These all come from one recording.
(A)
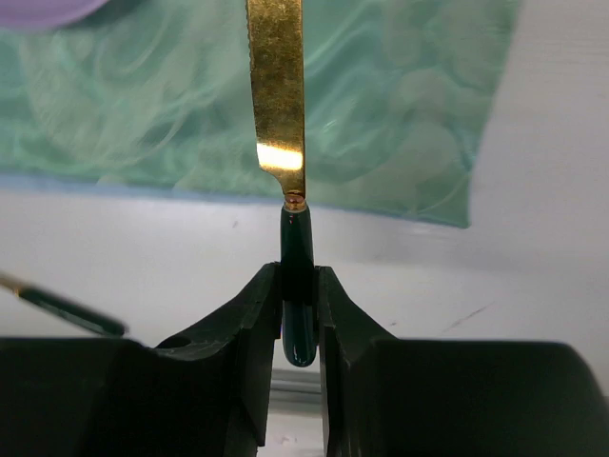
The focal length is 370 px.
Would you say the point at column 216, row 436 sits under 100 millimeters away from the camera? yes
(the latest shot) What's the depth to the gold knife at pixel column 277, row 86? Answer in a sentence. The gold knife at pixel column 277, row 86 is at a depth of 101 millimeters.
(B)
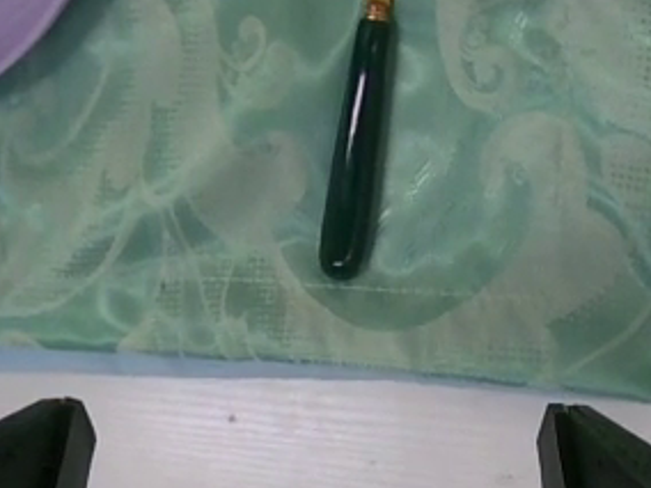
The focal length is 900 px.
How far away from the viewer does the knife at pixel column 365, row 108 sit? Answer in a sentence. The scene depth at the knife at pixel column 365, row 108 is 276 millimeters.
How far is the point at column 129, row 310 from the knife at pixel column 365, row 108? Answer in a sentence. The estimated distance from the knife at pixel column 365, row 108 to the point at column 129, row 310 is 108 millimeters.
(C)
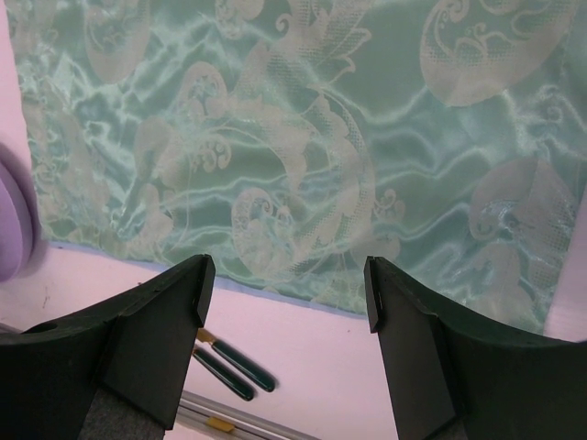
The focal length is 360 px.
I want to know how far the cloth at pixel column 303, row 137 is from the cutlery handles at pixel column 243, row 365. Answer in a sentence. Between the cloth at pixel column 303, row 137 and the cutlery handles at pixel column 243, row 365, the distance is 248 millimeters.
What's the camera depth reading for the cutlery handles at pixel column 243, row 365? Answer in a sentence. In this image, the depth of the cutlery handles at pixel column 243, row 365 is roughly 383 millimeters.
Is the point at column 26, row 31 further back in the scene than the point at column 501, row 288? yes
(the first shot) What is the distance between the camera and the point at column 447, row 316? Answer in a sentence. The scene depth at the point at column 447, row 316 is 281 millimeters.
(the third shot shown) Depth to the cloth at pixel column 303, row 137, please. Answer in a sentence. The z-distance from the camera to the cloth at pixel column 303, row 137 is 295 millimeters.
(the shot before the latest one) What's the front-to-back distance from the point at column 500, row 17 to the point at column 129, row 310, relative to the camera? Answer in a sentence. Measured from the camera, the point at column 129, row 310 sits behind the point at column 500, row 17 by 48 millimeters.
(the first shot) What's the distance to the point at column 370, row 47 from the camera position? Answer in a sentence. Relative to the camera, the point at column 370, row 47 sits at a depth of 195 millimeters.
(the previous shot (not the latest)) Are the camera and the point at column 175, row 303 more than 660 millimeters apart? no
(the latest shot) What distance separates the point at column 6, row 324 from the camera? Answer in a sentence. The scene depth at the point at column 6, row 324 is 551 millimeters.
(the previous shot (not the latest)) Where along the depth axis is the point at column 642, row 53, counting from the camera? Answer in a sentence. Seen from the camera, the point at column 642, row 53 lies at a depth of 254 millimeters.
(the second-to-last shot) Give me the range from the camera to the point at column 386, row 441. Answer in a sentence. Looking through the camera, the point at column 386, row 441 is about 307 millimeters away.
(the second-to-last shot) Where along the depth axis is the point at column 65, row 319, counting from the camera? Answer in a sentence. The point at column 65, row 319 sits 318 millimeters from the camera.
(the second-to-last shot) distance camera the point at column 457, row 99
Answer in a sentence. The distance from the camera to the point at column 457, row 99 is 271 millimeters.
